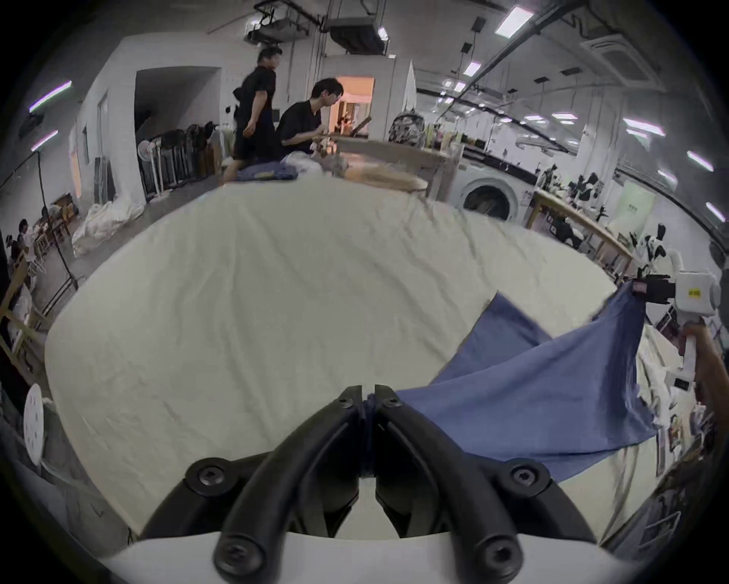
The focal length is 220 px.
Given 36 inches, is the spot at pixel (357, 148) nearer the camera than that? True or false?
false
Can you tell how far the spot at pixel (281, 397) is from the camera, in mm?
approximately 211 millimetres
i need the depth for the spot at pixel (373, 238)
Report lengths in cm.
approximately 47.8 centimetres
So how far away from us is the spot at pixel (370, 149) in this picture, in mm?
approximately 1318 millimetres
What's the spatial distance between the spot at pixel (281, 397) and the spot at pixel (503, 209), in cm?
approximately 166.2 centimetres
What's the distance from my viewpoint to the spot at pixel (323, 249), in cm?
approximately 41.5 centimetres
